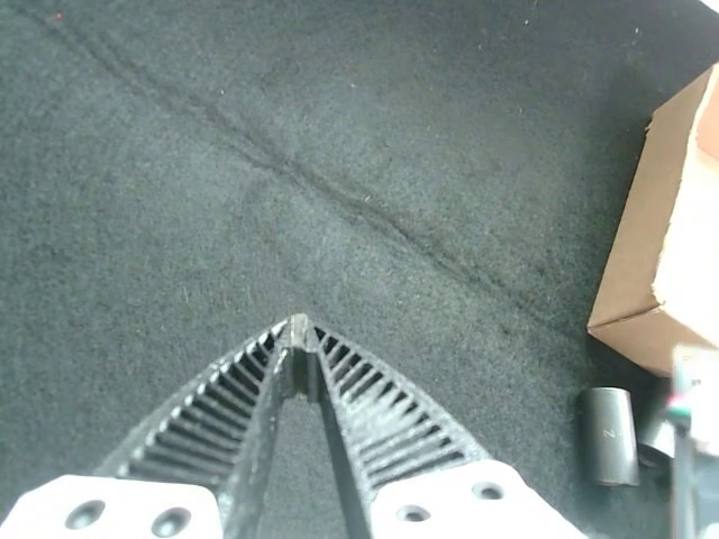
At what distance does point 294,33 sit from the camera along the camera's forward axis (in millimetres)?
222

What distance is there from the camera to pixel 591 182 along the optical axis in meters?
0.244

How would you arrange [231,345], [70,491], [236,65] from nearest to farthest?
[70,491]
[231,345]
[236,65]

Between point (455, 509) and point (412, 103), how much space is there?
187mm

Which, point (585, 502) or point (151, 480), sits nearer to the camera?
point (151, 480)

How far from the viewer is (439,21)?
0.255 meters

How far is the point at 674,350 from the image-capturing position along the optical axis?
189mm

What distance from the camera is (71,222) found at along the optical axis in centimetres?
16.2

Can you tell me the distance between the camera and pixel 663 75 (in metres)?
0.298

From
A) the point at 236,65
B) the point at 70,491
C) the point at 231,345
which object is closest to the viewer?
the point at 70,491

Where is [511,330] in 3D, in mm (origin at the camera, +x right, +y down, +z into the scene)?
(63, 26, 197)

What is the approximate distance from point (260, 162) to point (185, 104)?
0.035 metres

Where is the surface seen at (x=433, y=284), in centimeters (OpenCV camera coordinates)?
(3.2, 0.8, 19.4)

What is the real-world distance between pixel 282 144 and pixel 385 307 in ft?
0.244

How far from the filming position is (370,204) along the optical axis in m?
0.199

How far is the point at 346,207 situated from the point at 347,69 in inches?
2.73

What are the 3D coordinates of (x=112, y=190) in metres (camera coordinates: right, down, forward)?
(-0.078, -0.024, 0.170)

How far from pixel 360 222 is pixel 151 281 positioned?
77mm

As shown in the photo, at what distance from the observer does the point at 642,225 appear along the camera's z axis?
0.220 meters

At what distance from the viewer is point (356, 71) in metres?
0.225

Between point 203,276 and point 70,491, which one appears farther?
point 203,276

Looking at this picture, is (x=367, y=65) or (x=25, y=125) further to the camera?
(x=367, y=65)

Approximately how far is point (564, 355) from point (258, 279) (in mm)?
122
